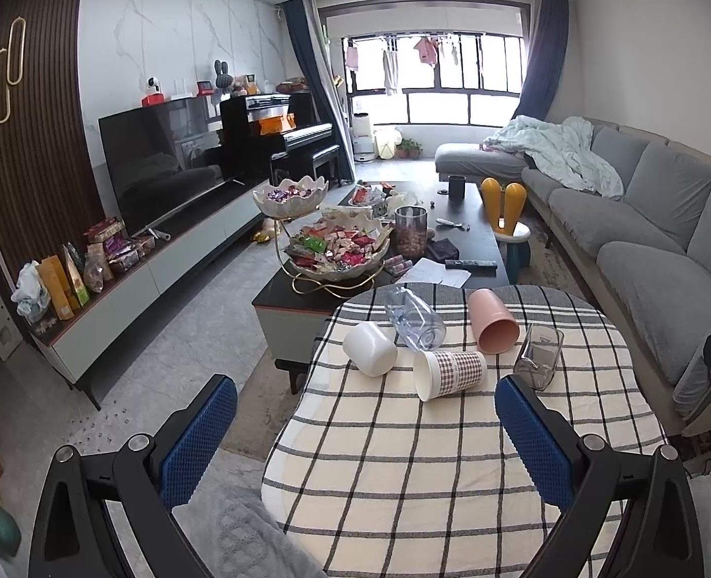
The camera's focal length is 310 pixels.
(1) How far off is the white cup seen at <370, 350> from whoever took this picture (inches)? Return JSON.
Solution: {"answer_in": 17.6}
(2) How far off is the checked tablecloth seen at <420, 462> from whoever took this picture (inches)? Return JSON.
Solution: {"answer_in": 13.6}
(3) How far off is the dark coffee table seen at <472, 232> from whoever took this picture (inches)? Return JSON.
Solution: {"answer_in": 43.4}
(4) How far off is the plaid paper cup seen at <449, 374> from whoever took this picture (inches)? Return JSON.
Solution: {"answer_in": 15.6}
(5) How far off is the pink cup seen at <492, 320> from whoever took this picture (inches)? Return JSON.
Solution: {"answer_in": 17.6}
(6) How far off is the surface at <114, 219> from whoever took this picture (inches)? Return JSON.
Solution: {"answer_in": 51.2}
